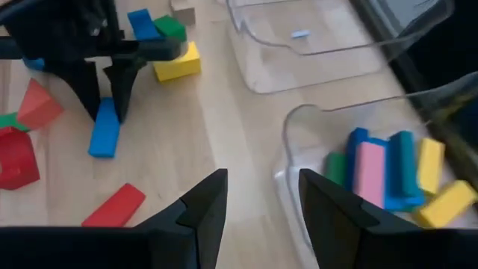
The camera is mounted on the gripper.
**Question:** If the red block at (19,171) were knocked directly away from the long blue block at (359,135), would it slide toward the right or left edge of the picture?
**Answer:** left

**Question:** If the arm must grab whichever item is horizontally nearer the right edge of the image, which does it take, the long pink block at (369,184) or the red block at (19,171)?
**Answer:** the long pink block

